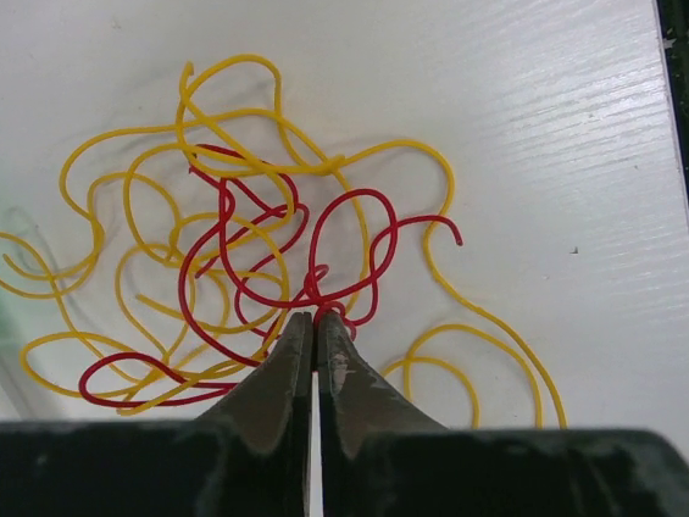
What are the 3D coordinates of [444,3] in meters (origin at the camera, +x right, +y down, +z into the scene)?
(0.028, -0.072, 0.149)

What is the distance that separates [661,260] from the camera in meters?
0.17

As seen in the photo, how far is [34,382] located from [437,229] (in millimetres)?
205

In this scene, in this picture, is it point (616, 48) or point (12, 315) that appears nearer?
point (616, 48)

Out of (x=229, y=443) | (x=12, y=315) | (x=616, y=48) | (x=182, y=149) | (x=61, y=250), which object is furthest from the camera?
(x=12, y=315)

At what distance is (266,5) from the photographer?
15.9 centimetres

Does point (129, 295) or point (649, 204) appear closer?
point (649, 204)

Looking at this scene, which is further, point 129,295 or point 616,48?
point 129,295

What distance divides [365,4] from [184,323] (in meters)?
0.14

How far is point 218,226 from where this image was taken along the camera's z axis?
19.3 cm

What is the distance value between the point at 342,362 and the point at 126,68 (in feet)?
0.44

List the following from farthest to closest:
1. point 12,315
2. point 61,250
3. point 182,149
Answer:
1. point 12,315
2. point 61,250
3. point 182,149

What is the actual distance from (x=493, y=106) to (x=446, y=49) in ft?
0.07

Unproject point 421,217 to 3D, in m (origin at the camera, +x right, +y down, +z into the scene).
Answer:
(0.025, -0.014, 0.176)

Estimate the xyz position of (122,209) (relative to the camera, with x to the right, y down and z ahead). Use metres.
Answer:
(-0.086, -0.019, 0.199)

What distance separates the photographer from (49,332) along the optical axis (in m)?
0.23

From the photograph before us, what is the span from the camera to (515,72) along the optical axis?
0.502 feet

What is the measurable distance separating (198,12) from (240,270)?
8.9cm

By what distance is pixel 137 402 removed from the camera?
0.24 m

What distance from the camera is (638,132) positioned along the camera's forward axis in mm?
154

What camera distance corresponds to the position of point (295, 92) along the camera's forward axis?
0.17 metres

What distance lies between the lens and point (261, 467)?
0.04m

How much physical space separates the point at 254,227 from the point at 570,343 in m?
0.12
